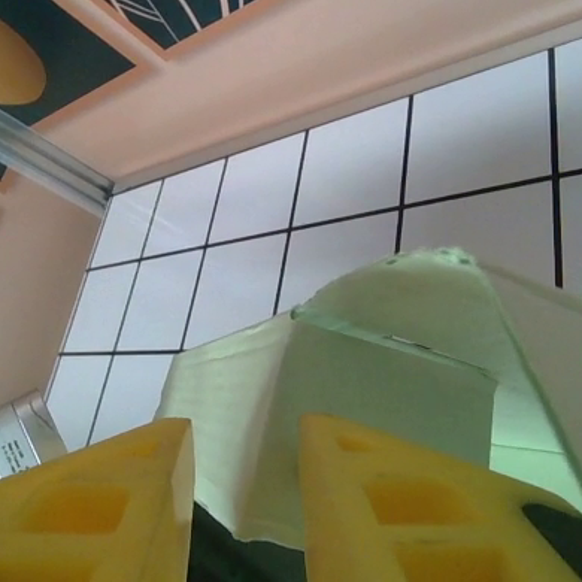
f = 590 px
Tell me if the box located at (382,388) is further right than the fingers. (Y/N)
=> Y
